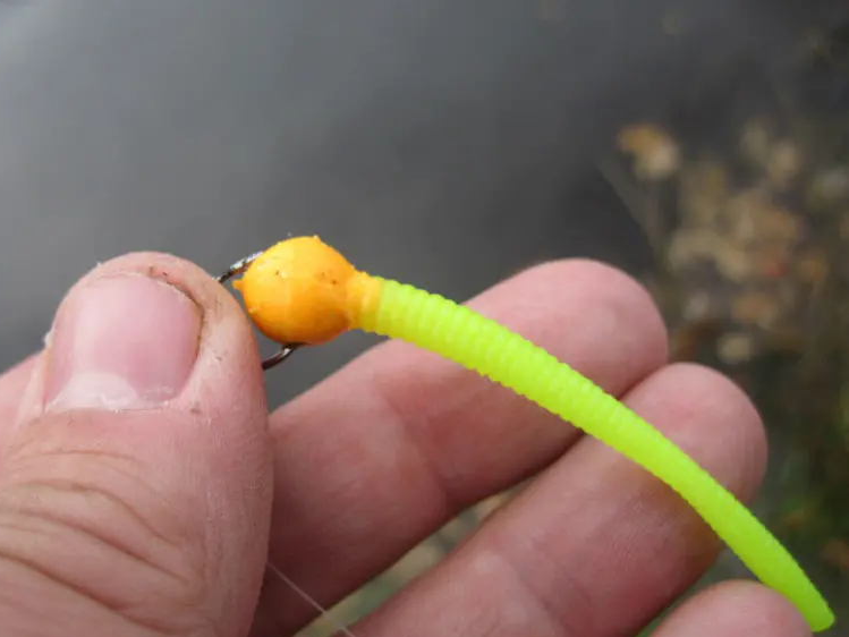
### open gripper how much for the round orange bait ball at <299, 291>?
12 millimeters

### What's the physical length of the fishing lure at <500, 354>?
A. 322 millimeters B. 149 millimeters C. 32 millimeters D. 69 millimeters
D. 69 millimeters

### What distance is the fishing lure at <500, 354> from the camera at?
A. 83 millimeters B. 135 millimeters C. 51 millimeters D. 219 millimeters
B. 135 millimeters

